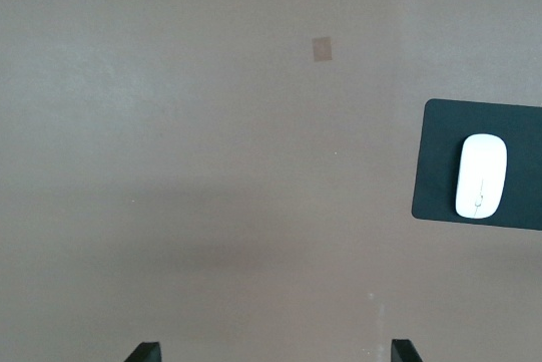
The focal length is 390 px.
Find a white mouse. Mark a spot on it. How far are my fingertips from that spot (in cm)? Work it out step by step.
Where the fingertips would meet: at (278, 347), depth ≈ 16.4 cm
White mouse: at (483, 160), depth ≈ 49.6 cm
Ahead = object depth − fingertip depth = 49.6 − 16.4 = 33.2 cm
Right of the fingertips ≈ 24.2 cm
Down from the fingertips ≈ -11.3 cm
Straight-line distance = √(ahead² + right² + down²) = √(33.2² + 24.2² + (-11.3)²) = 42.6 cm
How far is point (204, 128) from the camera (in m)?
0.540
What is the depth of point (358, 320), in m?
0.574
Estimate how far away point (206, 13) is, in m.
0.510
